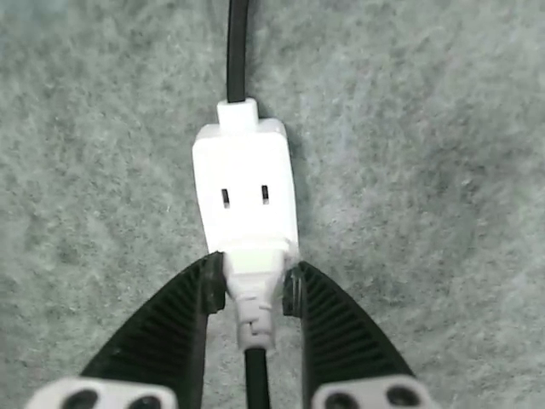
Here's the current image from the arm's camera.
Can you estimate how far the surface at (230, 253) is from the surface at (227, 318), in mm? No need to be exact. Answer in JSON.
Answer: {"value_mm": 43}
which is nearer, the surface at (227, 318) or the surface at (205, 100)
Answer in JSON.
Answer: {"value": "surface at (205, 100)"}
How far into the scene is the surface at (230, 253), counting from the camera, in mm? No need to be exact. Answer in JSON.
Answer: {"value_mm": 119}
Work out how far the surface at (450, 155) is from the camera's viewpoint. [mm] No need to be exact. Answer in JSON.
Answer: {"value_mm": 113}
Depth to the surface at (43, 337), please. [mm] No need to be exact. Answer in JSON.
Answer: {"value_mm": 161}
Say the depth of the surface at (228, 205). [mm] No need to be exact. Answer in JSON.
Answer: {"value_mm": 114}
